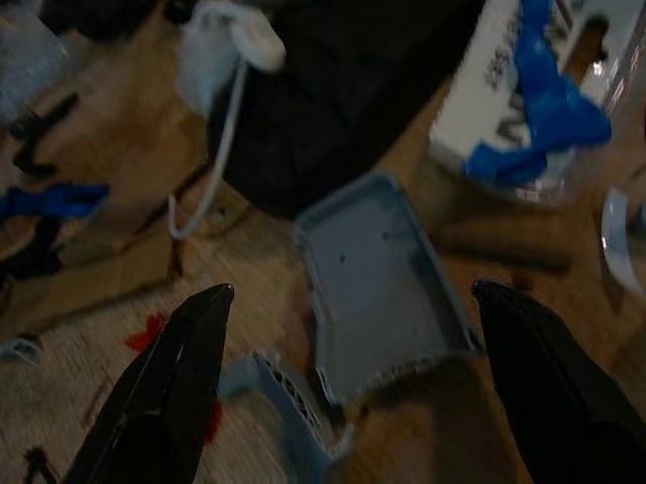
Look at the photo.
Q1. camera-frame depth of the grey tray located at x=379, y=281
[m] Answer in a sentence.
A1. The camera is 0.145 metres from the grey tray located at x=379, y=281.

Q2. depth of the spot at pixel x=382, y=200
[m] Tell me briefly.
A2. The camera is 0.159 metres from the spot at pixel x=382, y=200.

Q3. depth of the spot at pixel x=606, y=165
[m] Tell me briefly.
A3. The camera is 0.138 metres from the spot at pixel x=606, y=165.

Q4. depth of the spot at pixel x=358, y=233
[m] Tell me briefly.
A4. The camera is 0.159 metres from the spot at pixel x=358, y=233.

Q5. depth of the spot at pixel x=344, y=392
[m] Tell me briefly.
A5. The camera is 0.130 metres from the spot at pixel x=344, y=392.

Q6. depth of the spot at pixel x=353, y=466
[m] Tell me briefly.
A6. The camera is 0.132 metres from the spot at pixel x=353, y=466.

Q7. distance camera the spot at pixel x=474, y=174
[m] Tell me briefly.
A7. About 0.132 metres from the camera.

